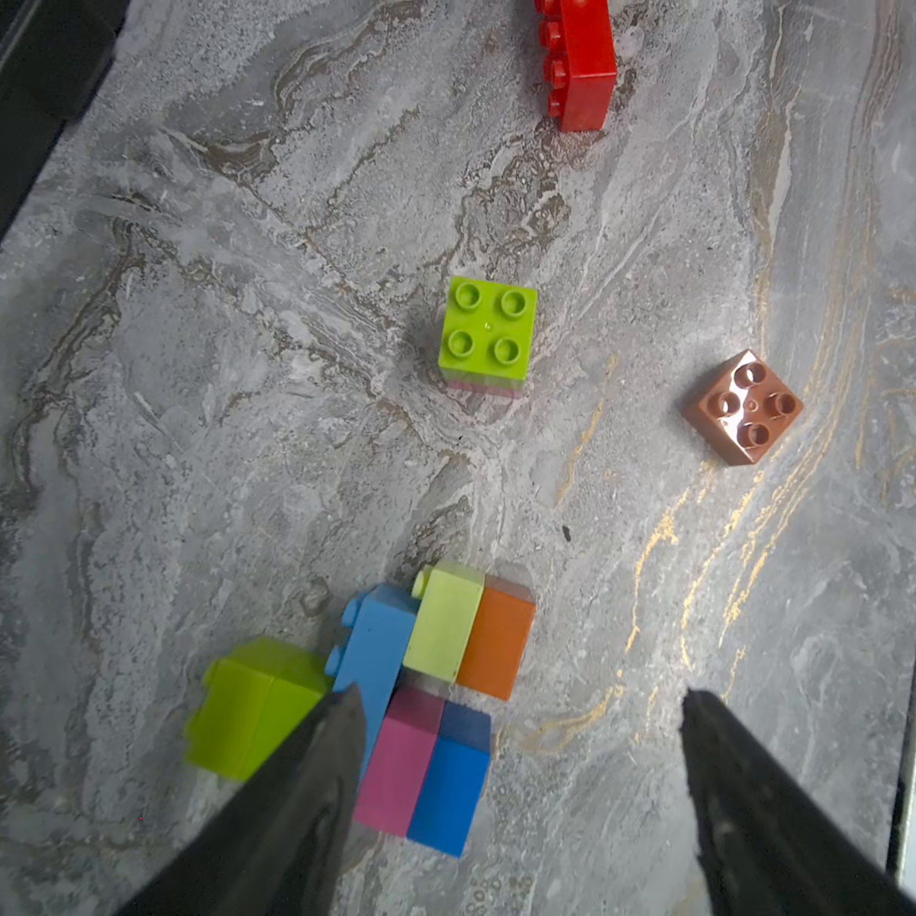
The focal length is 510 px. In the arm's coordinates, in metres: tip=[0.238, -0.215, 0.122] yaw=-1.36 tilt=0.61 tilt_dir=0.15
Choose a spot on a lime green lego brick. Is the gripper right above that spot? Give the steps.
Lime green lego brick: at (449, 583)
Going straight down, the gripper lands at: (513, 625)
Error right in the picture ≈ -0.022 m
Error up in the picture ≈ 0.014 m
Picture right, in the arm's axes = (cos(yaw), sin(yaw)) = (cos(-1.36), sin(-1.36)) = (0.209, -0.978)
Picture up, in the arm's axes = (-sin(yaw), cos(yaw)) = (0.978, 0.209)
Move = error right · picture right + error up · picture up = -0.022 · (0.209, -0.978) + 0.014 · (0.978, 0.209) = (0.009, 0.024) m
Goal = tip + move = (0.238, -0.215) + (0.009, 0.024) = (0.247, -0.191) m
Length of the move = √(0.009² + 0.024²) = 0.026 m
Lined up (within 0.02 m)? 0.026 ≥ 0.02, so no
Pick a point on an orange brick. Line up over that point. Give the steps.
Orange brick: at (505, 608)
Going straight down, the gripper lands at: (513, 625)
Error right in the picture ≈ -0.002 m
Error up in the picture ≈ 0.006 m
Picture right, in the arm's axes = (cos(yaw), sin(yaw)) = (cos(-1.36), sin(-1.36)) = (0.209, -0.978)
Picture up, in the arm's axes = (-sin(yaw), cos(yaw)) = (0.978, 0.209)
Move = error right · picture right + error up · picture up = -0.002 · (0.209, -0.978) + 0.006 · (0.978, 0.209) = (0.005, 0.003) m
Goal = tip + move = (0.238, -0.215) + (0.005, 0.003) = (0.243, -0.212) m
Length of the move = √(0.005² + 0.003²) = 0.006 m
Already lined up (within 0.02 m)? 0.006 < 0.02, so yes
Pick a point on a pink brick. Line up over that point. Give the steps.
Pink brick: at (414, 714)
Going straight down, the gripper lands at: (513, 625)
Error right in the picture ≈ -0.034 m
Error up in the picture ≈ -0.030 m
Picture right, in the arm's axes = (cos(yaw), sin(yaw)) = (cos(-1.36), sin(-1.36)) = (0.209, -0.978)
Picture up, in the arm's axes = (-sin(yaw), cos(yaw)) = (0.978, 0.209)
Move = error right · picture right + error up · picture up = -0.034 · (0.209, -0.978) + (-0.030) · (0.978, 0.209) = (-0.036, 0.027) m
Goal = tip + move = (0.238, -0.215) + (-0.036, 0.027) = (0.202, -0.188) m
Length of the move = √((-0.036)² + 0.027²) = 0.045 m
Already lined up (within 0.02 m)? 0.045 ≥ 0.02, so no
